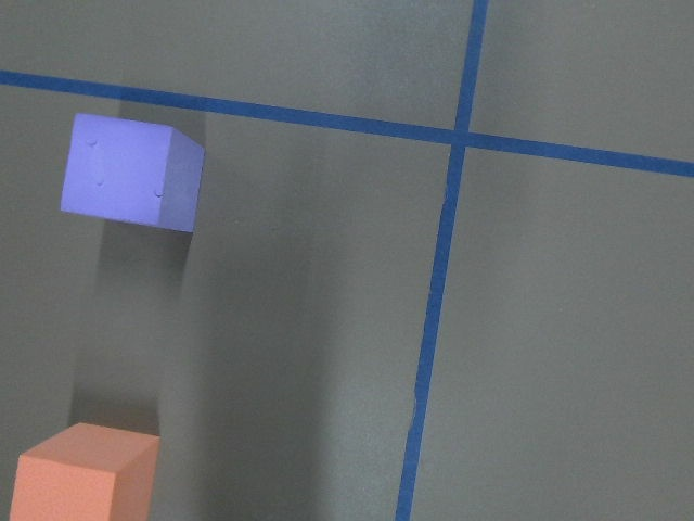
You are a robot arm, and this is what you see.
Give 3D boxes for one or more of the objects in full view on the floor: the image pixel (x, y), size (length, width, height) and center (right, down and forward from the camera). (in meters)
1. purple cube: [119, 169]; [0.063, 0.060, 0.062]; [-0.134, -0.054, 0.328] m

